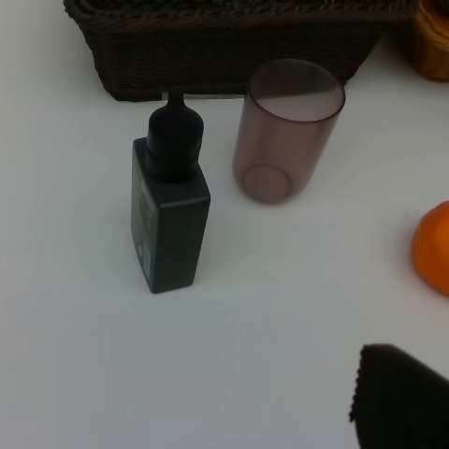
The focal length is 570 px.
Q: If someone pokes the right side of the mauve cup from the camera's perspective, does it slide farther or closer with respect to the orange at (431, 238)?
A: farther
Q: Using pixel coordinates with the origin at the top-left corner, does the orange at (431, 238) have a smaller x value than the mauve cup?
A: no
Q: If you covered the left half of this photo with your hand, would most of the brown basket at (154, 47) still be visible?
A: no
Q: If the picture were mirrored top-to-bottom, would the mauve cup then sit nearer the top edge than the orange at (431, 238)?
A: no
